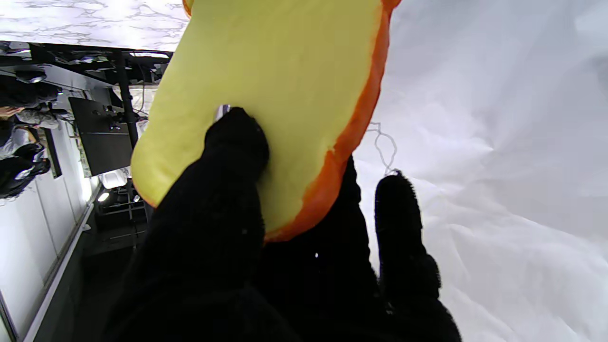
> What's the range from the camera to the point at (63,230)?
4285 mm.
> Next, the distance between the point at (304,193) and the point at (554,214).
643 mm.
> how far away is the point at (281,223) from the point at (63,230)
5792 mm.
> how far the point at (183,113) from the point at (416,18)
733 mm.
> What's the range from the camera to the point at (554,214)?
496 mm.
